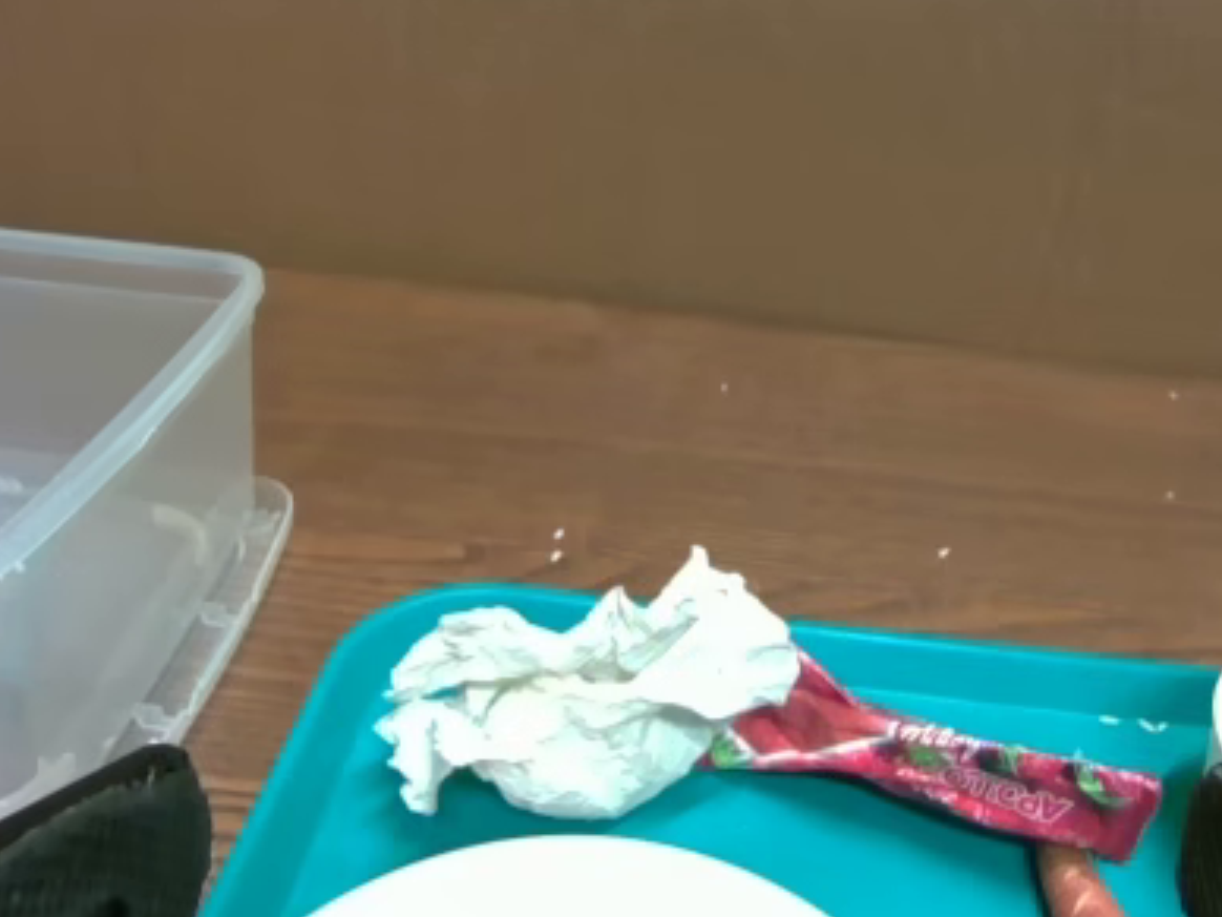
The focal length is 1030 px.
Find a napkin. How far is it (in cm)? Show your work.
Location: (581, 710)
Endpoints: (392, 752), (791, 646)
Apparent size = √((791 - 392)² + (752 - 646)²) = 413 px
Actual size ≈ 11.1 cm
Depth = focal length · actual size / apparent size = 1030 · 11.1 / 413 = 27.7 cm
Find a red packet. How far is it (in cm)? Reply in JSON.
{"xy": [1034, 795], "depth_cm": 28.5}
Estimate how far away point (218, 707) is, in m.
0.314
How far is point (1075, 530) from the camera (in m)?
0.460
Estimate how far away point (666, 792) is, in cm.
30.2
